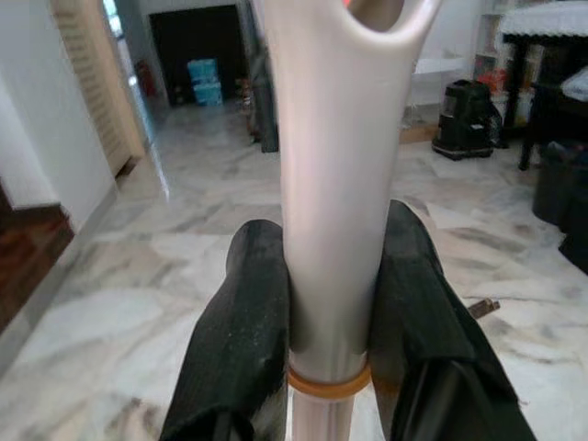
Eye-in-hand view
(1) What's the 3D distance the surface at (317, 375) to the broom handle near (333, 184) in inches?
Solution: around 1.9 inches
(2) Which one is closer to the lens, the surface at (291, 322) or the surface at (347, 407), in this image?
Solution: the surface at (291, 322)
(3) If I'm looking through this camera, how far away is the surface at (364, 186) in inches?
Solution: around 2.5 inches
